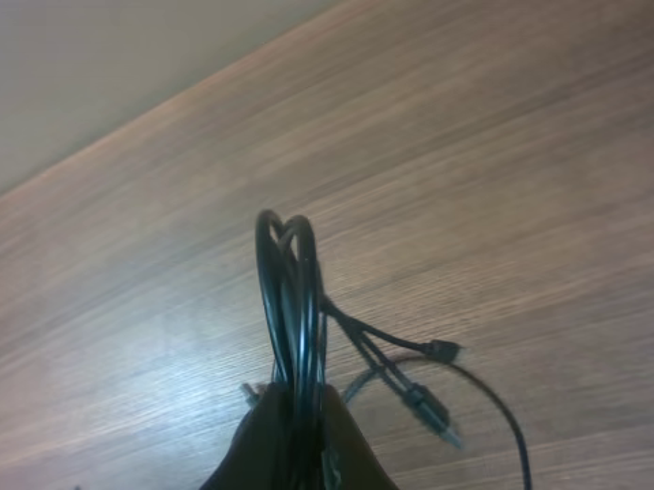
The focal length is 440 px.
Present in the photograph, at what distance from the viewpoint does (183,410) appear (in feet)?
1.261

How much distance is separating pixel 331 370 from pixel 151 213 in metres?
0.276

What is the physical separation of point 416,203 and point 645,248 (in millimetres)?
159

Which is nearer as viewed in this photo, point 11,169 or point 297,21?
point 297,21

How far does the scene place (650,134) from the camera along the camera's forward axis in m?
0.328

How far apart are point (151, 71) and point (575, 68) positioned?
44.3cm

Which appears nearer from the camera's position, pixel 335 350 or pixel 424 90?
pixel 335 350

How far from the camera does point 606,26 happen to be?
368 millimetres

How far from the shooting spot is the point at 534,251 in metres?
0.328

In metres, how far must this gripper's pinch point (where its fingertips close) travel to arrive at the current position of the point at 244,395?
0.297

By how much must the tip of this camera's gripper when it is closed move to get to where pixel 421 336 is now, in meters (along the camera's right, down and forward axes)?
(0.076, 0.034, 0.240)

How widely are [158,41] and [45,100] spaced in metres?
0.162

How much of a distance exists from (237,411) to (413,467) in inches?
5.80

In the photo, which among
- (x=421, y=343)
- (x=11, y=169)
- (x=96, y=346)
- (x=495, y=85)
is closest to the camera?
(x=421, y=343)

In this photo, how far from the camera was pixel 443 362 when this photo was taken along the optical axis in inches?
12.73

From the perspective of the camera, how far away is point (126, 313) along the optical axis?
447 millimetres

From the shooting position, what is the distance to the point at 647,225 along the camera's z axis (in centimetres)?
30.8

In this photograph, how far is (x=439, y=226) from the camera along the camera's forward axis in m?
0.360

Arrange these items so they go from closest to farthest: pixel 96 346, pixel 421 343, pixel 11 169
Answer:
pixel 421 343 → pixel 96 346 → pixel 11 169

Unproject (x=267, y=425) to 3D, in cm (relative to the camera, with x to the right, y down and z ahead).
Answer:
(-1.0, 2.9, 7.1)

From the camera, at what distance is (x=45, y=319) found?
0.489m

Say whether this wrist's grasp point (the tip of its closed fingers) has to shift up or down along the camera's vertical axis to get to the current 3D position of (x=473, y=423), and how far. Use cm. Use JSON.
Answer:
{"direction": "down", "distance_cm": 8.6}

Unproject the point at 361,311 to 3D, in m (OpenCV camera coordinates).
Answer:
(0.027, 0.053, 0.359)

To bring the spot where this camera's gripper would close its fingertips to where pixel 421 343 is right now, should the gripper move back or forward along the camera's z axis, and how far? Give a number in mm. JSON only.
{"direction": "forward", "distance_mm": 238}

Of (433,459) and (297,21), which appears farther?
(297,21)

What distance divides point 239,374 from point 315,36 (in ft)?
1.203

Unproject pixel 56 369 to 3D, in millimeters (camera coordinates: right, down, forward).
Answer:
(-290, 134, 455)
